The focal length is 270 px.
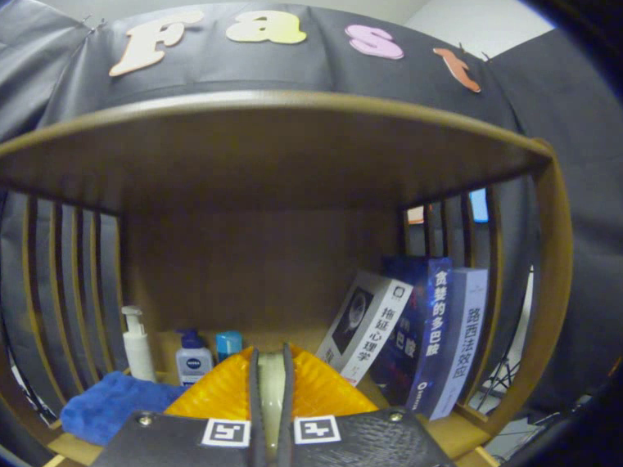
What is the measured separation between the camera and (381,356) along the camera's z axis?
0.398m

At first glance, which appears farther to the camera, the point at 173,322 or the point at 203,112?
the point at 173,322

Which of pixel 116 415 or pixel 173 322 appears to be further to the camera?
pixel 173 322

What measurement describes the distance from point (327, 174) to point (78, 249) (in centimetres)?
34.9

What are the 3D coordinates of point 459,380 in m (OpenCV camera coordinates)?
(0.199, 0.206, 0.251)

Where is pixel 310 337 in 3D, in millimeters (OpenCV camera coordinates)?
(3, 218, 460)

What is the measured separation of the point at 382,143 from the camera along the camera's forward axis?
0.198 meters

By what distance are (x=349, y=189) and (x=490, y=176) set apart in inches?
7.49

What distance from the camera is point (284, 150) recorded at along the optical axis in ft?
0.682

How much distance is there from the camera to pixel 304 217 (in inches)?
19.22

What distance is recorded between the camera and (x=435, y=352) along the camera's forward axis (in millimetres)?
278

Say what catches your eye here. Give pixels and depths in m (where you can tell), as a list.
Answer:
- top board [257,143]: 0.189 m
- wooden back panel [265,266]: 0.464 m
- small blue-capped container [228,343]: 0.349 m
- blue cloth [110,406]: 0.187 m
- blue cap [190,340]: 0.361 m
- wooden countertop [462,429]

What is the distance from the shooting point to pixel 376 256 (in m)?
0.503

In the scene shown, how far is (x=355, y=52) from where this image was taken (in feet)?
1.937

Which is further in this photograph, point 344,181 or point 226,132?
point 344,181

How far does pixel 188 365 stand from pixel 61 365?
392 mm

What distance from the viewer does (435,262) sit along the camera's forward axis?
11.50 inches

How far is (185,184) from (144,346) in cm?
30.8
